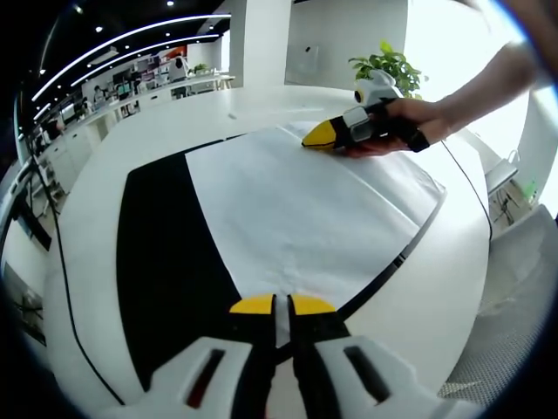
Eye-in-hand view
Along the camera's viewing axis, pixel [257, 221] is 17 centimeters out.
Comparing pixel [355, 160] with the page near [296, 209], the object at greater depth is pixel [355, 160].
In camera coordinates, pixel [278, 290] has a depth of 13 centimeters.
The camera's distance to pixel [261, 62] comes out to 211 centimeters.
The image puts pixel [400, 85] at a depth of 50 centimeters.
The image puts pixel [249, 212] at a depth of 18 centimeters.
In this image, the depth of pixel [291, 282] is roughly 13 centimeters.
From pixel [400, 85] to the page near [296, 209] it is 76 centimeters.
